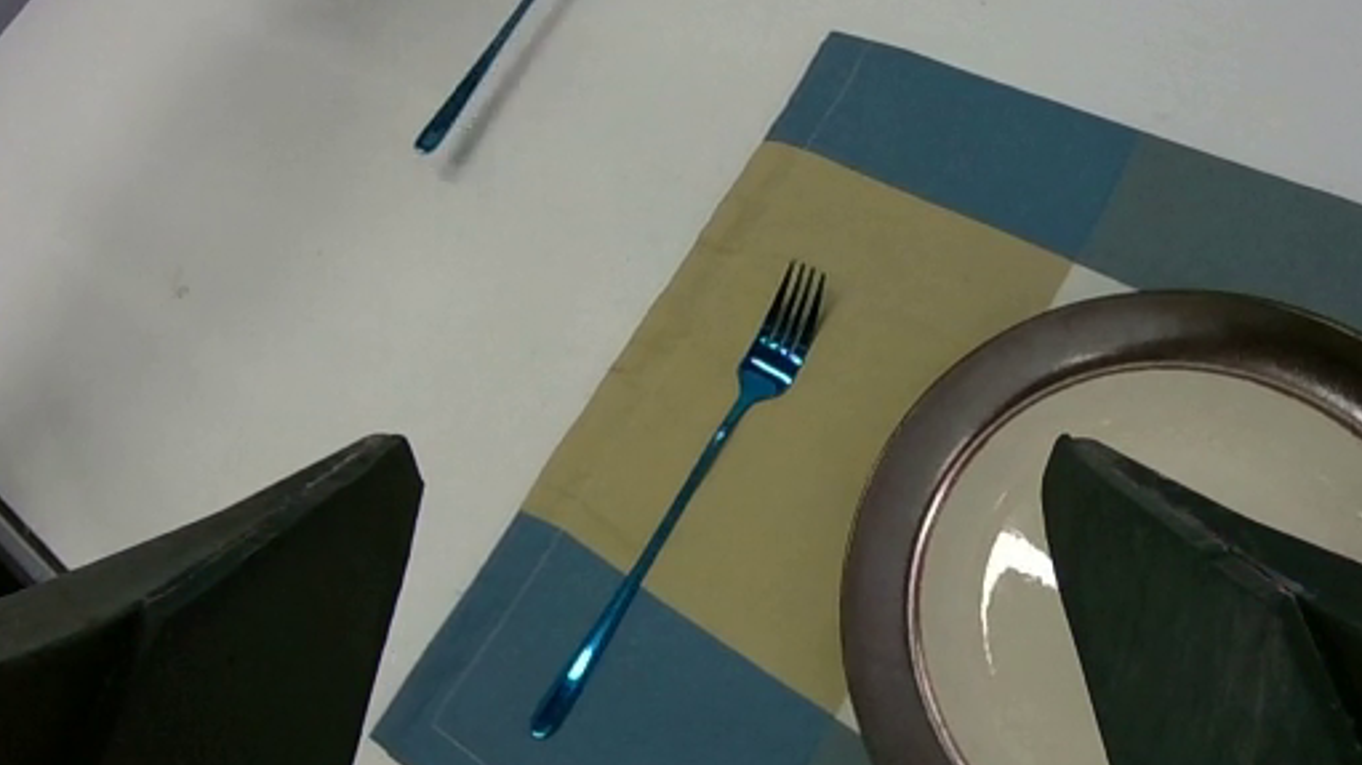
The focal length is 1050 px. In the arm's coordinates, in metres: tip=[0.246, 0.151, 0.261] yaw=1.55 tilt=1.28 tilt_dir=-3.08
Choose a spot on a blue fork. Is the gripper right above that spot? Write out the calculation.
Blue fork: pixel (771, 363)
Spot straight below the gripper: (928, 639)
Offset right in the picture ≈ -0.056 m
Offset up in the picture ≈ 0.112 m
Picture right, in the arm's axes = (cos(yaw), sin(yaw)) = (cos(1.55), sin(1.55)) = (0.021, 1.000)
Picture up, in the arm's axes = (-sin(yaw), cos(yaw)) = (-1.000, 0.021)
Move = offset right × picture right + offset up × picture up = -0.056 × (0.021, 1.000) + 0.112 × (-1.000, 0.021) = (-0.113, -0.054) m
Goal = tip + move = (0.246, 0.151) + (-0.113, -0.054) = (0.133, 0.097) m
Length of the move = √((-0.113)² + (-0.054)²) = 0.125 m
Lined up (within 0.02 m)? 0.125 ≥ 0.02, so no
